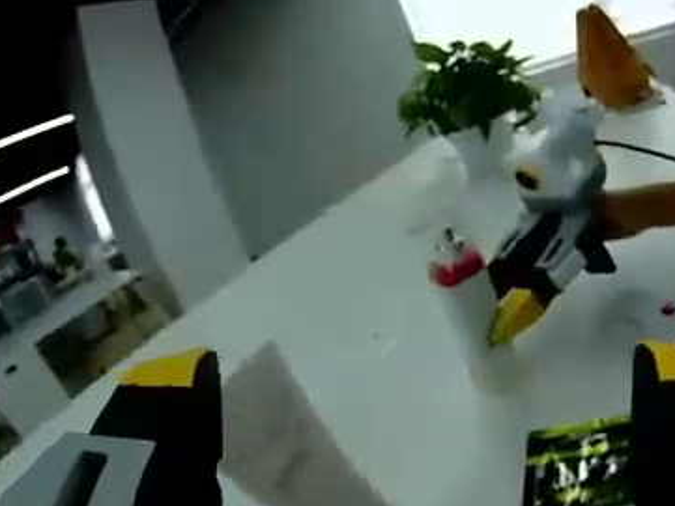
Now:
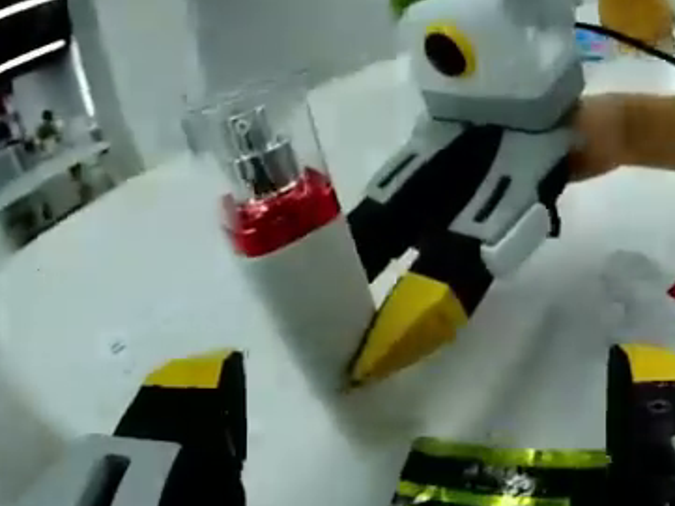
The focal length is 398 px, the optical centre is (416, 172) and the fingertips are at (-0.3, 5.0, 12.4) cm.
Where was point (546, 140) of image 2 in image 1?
[580, 215]
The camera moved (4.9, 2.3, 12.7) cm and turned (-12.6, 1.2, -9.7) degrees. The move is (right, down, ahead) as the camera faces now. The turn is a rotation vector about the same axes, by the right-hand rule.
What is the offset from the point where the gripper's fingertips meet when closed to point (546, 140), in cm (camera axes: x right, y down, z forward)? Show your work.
Match in image 1: (580, 215)
Lens distortion: too large to triangulate
Depth by eye ≈ 17.4 cm
Right of the camera ≈ 5.9 cm
Down from the camera ≈ -1.4 cm
Offset = (right, down, depth) - fingertips = (5.9, -1.4, 17.4) - (-0.3, 5.0, 12.4) = (6.2, -6.4, 5.0) cm
Would the fingertips close on that exact spot? no
